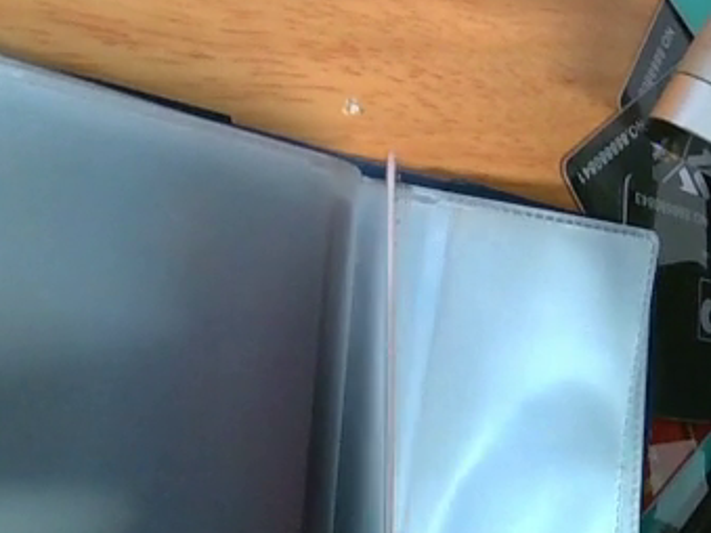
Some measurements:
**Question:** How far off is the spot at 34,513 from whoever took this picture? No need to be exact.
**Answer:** 11cm

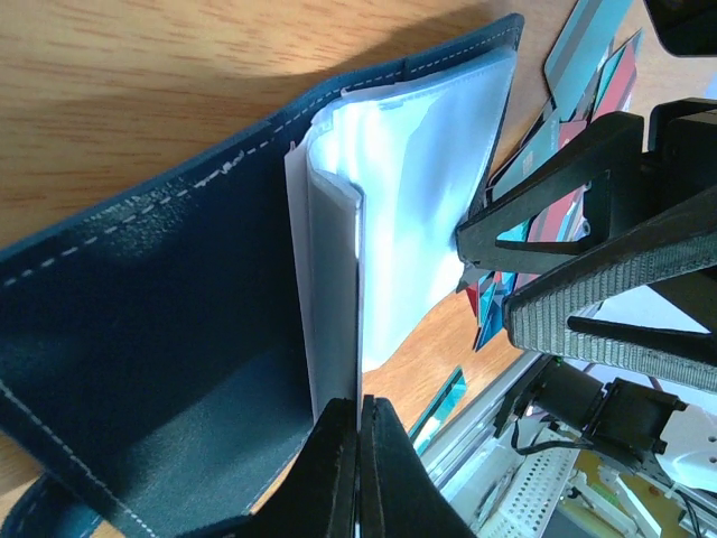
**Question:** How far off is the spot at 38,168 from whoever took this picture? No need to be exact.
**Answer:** 6cm

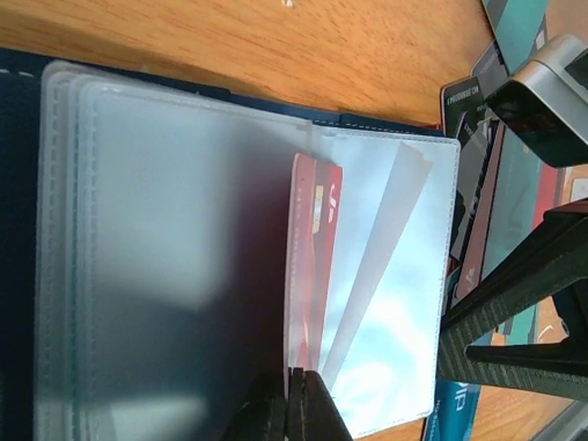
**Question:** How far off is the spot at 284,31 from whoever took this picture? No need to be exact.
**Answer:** 11cm

